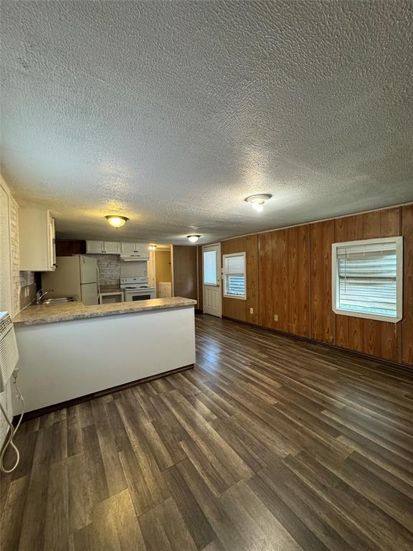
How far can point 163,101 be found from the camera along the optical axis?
1038mm

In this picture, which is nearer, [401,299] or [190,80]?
[190,80]

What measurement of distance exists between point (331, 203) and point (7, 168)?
337 cm

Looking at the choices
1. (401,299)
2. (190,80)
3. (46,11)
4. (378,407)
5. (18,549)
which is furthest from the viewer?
(401,299)

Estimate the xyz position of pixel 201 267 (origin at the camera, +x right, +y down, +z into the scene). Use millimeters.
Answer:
(-178, -249, 7184)

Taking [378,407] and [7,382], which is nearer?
[7,382]

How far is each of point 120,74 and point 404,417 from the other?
3.29 m

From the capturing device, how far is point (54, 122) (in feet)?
3.83

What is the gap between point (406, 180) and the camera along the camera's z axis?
210 cm

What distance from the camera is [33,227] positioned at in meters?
2.68

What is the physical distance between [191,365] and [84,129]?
9.55 ft

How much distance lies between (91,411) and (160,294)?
5.77 metres

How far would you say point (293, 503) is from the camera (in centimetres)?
129

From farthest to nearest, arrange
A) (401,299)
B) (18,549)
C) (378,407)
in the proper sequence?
(401,299) → (378,407) → (18,549)

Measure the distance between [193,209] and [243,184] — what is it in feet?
3.41

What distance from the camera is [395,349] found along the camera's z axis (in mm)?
3072

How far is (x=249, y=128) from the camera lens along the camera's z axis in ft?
4.12

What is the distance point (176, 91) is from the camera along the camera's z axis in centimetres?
98

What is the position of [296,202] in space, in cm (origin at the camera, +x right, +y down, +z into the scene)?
(114, -92, 275)

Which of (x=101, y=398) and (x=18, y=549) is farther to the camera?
(x=101, y=398)

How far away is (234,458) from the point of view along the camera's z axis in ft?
5.32

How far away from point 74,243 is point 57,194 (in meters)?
3.76

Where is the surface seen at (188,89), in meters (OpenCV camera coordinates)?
(-0.08, -0.83, 0.97)
